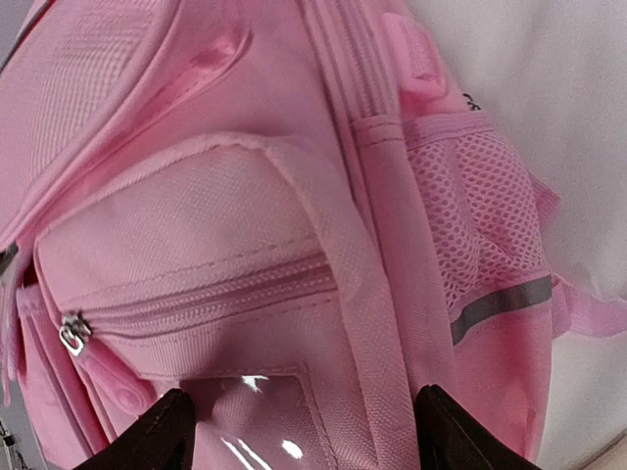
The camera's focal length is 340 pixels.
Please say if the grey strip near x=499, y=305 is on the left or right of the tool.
right
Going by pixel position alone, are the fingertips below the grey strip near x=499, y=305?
yes
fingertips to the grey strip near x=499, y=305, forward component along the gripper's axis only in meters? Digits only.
0.04
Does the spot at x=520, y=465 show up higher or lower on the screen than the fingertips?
lower
